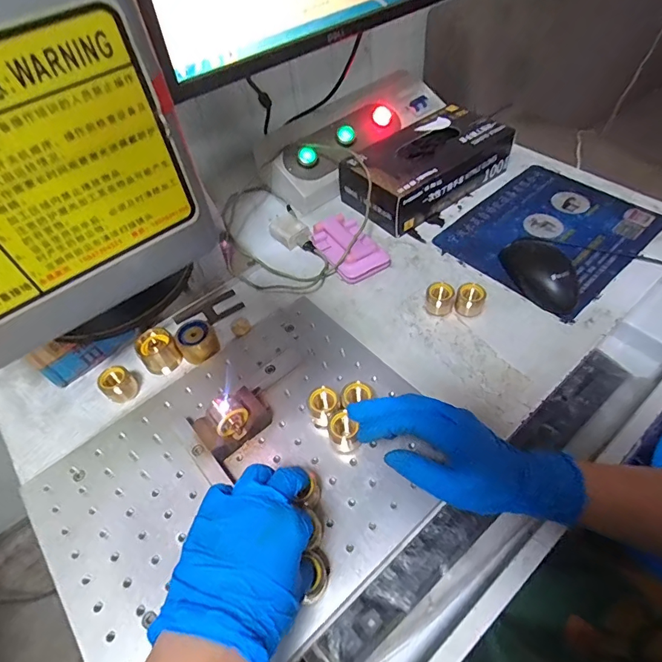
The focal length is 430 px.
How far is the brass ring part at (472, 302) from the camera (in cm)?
48.8
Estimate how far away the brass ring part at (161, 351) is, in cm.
47.3
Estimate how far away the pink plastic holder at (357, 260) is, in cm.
56.0
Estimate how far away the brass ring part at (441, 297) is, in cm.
49.2
